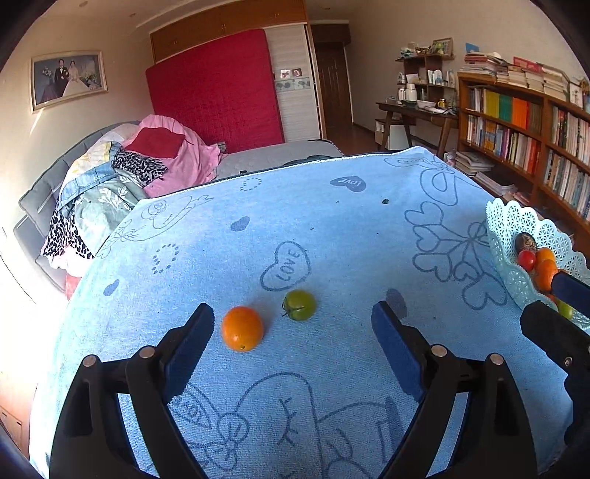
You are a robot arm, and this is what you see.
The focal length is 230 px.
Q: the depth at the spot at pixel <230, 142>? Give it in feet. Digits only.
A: 9.0
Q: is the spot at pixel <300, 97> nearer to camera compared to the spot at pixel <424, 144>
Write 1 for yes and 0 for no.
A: 0
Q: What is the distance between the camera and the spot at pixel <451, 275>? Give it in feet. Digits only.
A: 0.7
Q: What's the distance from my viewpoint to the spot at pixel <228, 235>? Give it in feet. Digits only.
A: 1.1
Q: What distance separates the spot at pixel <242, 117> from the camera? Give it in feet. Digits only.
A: 8.5
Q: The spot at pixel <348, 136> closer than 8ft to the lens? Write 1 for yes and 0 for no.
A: 0
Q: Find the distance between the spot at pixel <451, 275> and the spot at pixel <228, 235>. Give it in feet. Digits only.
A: 1.0
